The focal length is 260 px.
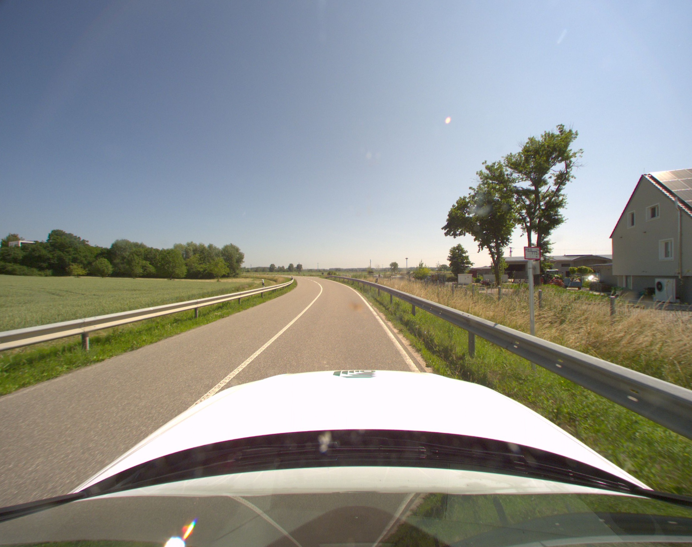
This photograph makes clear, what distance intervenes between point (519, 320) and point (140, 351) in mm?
9524

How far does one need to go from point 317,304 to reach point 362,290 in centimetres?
714

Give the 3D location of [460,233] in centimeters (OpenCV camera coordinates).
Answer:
(1784, -618, 4202)

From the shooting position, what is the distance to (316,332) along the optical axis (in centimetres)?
683

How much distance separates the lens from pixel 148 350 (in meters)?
5.65

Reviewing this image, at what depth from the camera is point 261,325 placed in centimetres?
808

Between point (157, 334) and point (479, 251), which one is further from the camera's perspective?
point (479, 251)

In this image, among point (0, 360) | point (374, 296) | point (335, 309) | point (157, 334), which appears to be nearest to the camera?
point (0, 360)

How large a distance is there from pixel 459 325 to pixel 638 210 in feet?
100

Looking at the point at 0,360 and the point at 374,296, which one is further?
the point at 374,296

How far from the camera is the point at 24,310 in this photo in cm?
1467

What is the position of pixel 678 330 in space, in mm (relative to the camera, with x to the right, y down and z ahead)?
(5931, 1040, 4681)

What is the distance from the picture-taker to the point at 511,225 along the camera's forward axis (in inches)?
1408

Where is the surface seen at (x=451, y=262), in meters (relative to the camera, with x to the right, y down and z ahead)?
(24.29, -2.16, 62.28)

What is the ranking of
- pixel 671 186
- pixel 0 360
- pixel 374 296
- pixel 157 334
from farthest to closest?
pixel 671 186 > pixel 374 296 > pixel 157 334 > pixel 0 360

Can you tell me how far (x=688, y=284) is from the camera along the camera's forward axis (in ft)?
59.9

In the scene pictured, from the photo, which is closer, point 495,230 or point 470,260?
point 495,230

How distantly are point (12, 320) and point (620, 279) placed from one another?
4480 centimetres

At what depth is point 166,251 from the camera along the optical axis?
79.0m

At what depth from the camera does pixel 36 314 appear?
12444 millimetres

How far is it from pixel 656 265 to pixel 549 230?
968cm

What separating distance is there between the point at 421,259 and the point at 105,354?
51.6m

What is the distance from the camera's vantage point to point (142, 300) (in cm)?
1811
